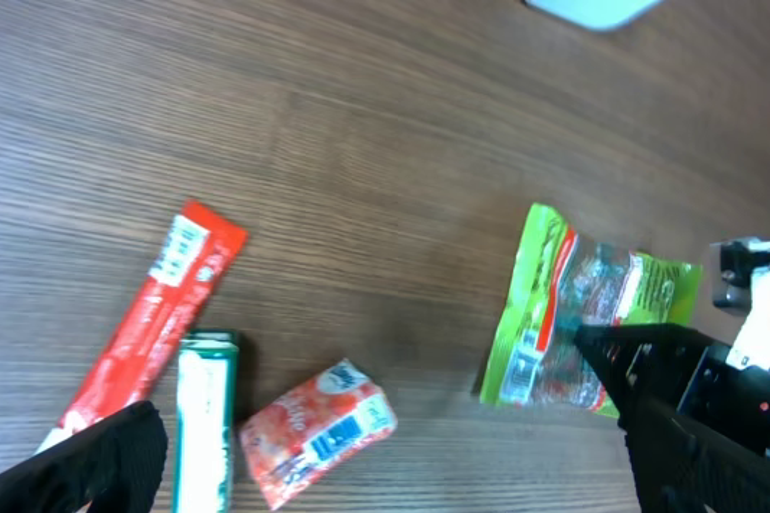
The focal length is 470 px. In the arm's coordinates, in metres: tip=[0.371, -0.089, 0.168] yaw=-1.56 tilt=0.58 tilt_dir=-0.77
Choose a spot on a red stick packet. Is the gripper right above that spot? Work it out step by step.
Red stick packet: at (204, 242)
Spot straight below the gripper: (260, 302)
Gap right in the picture ≈ -0.029 m
Gap up in the picture ≈ 0.033 m
Picture right, in the arm's axes = (cos(yaw), sin(yaw)) = (cos(-1.56), sin(-1.56)) = (0.011, -1.000)
Picture up, in the arm's axes = (-sin(yaw), cos(yaw)) = (1.000, 0.011)
Move = gap right · picture right + gap up · picture up = -0.029 · (0.011, -1.000) + 0.033 · (1.000, 0.011) = (0.033, 0.029) m
New position = tip + move = (0.371, -0.089) + (0.033, 0.029) = (0.404, -0.060) m
Length of the move = √(0.033² + 0.029²) = 0.044 m
Lined up (within 0.02 m)? 0.044 ≥ 0.02, so no
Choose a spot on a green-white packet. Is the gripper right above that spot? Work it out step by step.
Green-white packet: at (586, 281)
Spot straight below the gripper: (260, 302)
Gap right in the picture ≈ 0.242 m
Gap up in the picture ≈ 0.004 m
Picture right, in the arm's axes = (cos(yaw), sin(yaw)) = (cos(-1.56), sin(-1.56)) = (0.011, -1.000)
Picture up, in the arm's axes = (-sin(yaw), cos(yaw)) = (1.000, 0.011)
Move = gap right · picture right + gap up · picture up = 0.242 · (0.011, -1.000) + 0.004 · (1.000, 0.011) = (0.007, -0.242) m
New position = tip + move = (0.371, -0.089) + (0.007, -0.242) = (0.378, -0.331) m
Length of the move = √(0.007² + (-0.242)²) = 0.242 m
Lined up (within 0.02 m)? 0.242 ≥ 0.02, so no
